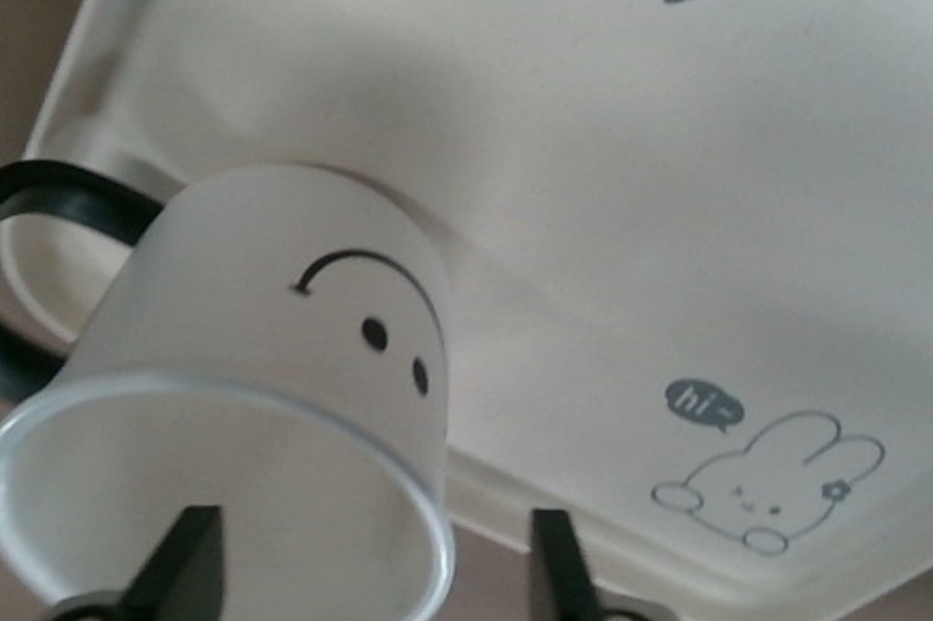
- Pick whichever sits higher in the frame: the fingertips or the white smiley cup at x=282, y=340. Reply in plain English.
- In the frame, the white smiley cup at x=282, y=340 appears higher than the fingertips.
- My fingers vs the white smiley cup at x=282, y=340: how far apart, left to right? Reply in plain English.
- Roughly 0.016 m to the left for the white smiley cup at x=282, y=340.
